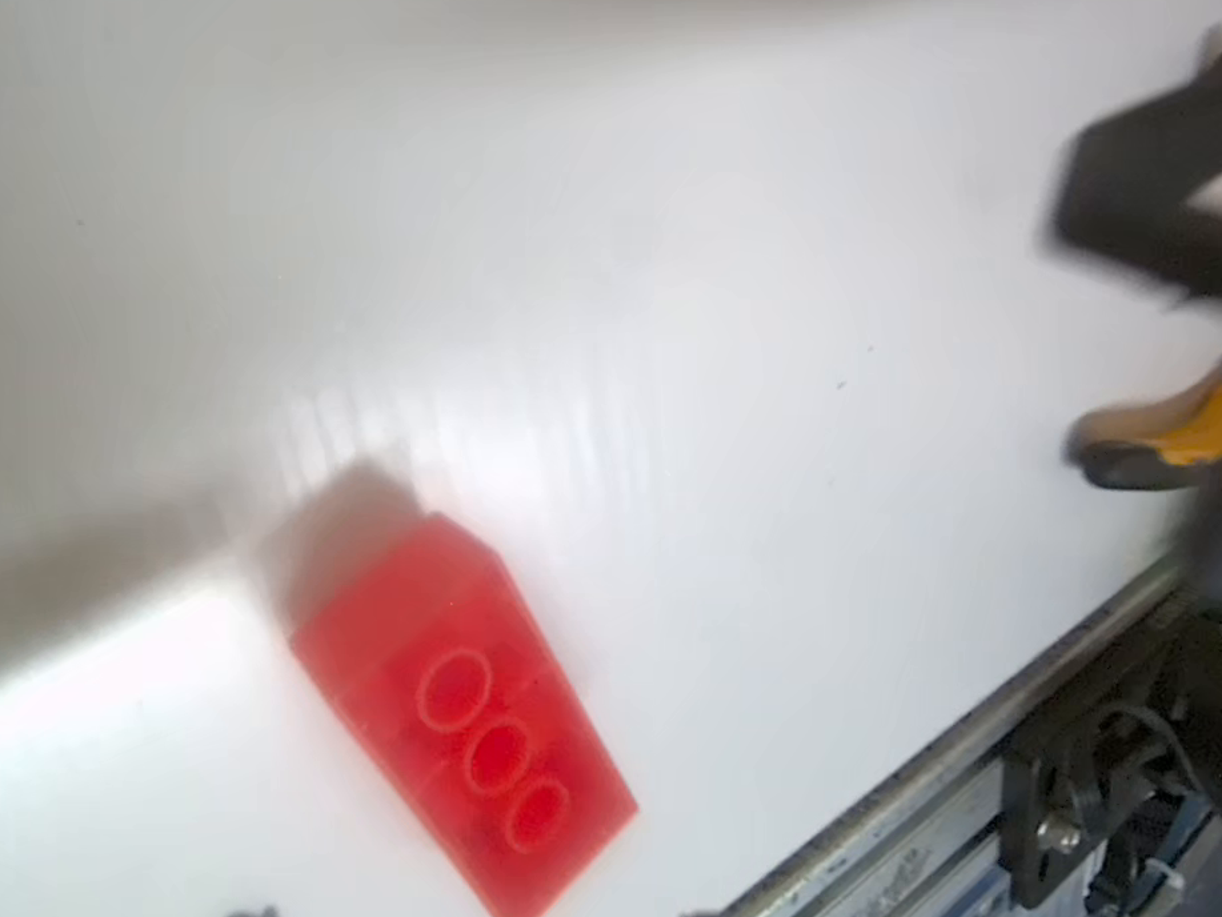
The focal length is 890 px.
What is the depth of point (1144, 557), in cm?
29.9
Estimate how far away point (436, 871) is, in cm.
17.3
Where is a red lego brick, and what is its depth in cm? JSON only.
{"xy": [425, 651], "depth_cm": 13.1}
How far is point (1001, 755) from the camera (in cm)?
28.1
